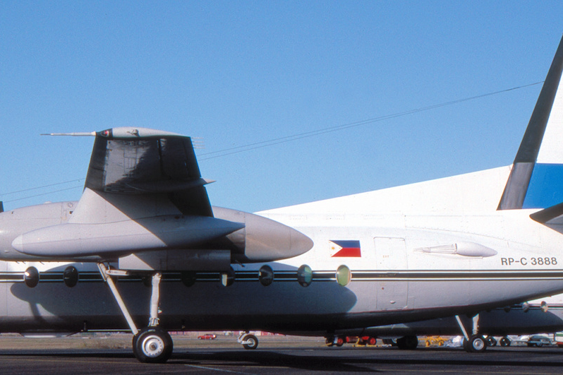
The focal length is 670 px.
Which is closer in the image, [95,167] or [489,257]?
[95,167]

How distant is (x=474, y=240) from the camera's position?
61.2 ft

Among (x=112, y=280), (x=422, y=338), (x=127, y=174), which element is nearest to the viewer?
(x=127, y=174)

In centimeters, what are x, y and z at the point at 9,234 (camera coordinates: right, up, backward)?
(-628, -106, -1484)

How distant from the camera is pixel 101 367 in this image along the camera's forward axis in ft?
45.5

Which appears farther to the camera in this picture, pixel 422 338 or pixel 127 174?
pixel 422 338

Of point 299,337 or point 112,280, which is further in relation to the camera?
point 299,337

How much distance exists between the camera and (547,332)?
34998 millimetres

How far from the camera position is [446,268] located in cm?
1836

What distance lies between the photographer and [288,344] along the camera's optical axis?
47.4 meters

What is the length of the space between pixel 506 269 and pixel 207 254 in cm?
796

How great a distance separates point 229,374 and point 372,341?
3461 centimetres

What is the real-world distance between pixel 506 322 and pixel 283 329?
702 inches

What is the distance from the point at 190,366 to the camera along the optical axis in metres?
14.9

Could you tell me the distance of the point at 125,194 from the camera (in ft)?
47.7

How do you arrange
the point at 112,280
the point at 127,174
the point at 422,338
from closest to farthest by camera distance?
1. the point at 127,174
2. the point at 112,280
3. the point at 422,338

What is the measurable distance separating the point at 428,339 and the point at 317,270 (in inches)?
1741

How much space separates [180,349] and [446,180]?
63.9 feet

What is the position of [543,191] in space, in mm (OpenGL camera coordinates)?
(6981, -165, -19196)

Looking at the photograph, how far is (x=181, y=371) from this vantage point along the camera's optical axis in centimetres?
1308

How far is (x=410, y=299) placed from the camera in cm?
1839

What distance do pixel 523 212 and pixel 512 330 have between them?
16266 mm

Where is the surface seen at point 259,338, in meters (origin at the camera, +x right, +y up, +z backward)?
(-2.16, -15.15, -66.58)
